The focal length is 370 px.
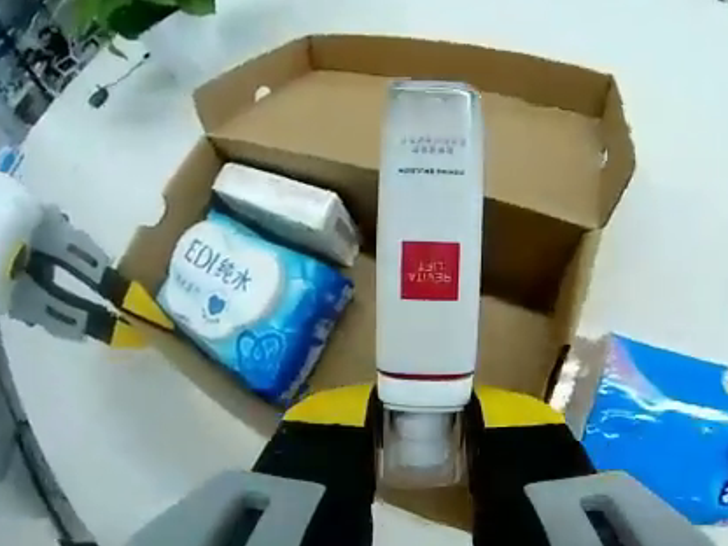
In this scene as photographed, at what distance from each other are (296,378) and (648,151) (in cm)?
35.7

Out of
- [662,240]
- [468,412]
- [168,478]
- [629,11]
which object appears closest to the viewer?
[468,412]

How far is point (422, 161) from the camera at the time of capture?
0.300 feet

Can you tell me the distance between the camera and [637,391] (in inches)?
5.35

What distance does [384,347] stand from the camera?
10.0cm

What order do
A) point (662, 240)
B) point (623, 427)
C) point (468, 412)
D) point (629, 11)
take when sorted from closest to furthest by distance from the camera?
point (468, 412)
point (623, 427)
point (662, 240)
point (629, 11)

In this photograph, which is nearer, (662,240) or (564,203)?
(564,203)

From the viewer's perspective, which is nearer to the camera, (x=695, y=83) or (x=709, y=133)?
(x=709, y=133)

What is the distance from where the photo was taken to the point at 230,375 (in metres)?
0.236

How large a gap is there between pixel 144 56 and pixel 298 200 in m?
0.891

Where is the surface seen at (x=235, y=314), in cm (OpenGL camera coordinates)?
(-8.2, -2.8, -22.6)

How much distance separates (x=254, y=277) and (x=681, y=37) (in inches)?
24.97

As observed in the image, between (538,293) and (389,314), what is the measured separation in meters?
0.165

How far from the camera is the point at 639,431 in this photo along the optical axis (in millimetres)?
127

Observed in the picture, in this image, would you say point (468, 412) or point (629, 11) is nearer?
point (468, 412)

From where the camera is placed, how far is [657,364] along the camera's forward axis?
0.139m

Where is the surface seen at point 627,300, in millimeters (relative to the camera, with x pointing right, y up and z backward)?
(186, -26, -216)

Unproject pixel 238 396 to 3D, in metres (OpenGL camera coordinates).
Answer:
(-0.076, -0.075, -0.205)

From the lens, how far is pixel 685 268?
208 millimetres

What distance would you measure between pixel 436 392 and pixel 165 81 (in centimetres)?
76.1

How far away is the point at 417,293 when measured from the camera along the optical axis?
9.6cm

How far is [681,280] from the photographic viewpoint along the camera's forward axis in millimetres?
205

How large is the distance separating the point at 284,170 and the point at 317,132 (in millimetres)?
37
